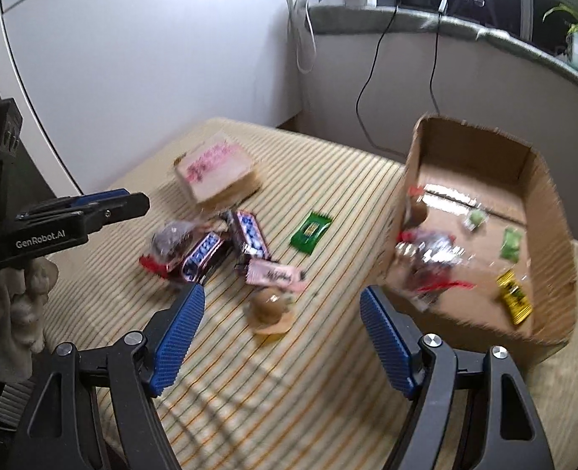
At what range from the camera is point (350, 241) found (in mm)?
239

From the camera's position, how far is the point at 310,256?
233 millimetres

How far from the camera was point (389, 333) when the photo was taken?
8.2cm

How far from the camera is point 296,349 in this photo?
180 millimetres

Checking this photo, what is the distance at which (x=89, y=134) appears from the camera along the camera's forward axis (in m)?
0.307

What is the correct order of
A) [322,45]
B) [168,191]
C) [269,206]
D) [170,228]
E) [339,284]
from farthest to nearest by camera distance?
1. [322,45]
2. [168,191]
3. [269,206]
4. [170,228]
5. [339,284]

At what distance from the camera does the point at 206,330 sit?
194 mm

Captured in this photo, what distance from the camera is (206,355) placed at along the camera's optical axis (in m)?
0.180

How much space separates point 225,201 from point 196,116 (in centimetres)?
30.6

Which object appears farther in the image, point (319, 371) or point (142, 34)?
point (142, 34)

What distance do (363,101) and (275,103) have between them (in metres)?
0.232

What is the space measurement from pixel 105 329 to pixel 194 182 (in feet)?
0.629

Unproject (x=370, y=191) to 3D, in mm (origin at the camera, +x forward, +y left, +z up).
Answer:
(278, -91, 48)

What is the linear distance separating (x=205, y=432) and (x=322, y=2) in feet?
2.571

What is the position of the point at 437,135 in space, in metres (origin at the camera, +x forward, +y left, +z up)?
(0.278, -0.195, 0.126)

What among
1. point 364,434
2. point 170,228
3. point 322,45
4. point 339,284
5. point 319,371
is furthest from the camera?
point 322,45

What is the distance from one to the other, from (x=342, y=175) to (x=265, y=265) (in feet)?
0.506

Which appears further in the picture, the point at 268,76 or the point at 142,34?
the point at 268,76

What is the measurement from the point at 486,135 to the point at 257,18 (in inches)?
20.94

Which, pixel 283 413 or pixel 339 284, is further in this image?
pixel 339 284

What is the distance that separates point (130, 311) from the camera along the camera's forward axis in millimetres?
209

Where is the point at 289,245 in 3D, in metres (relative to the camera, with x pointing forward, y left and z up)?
(0.245, 0.000, -0.009)

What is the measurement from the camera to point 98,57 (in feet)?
0.819
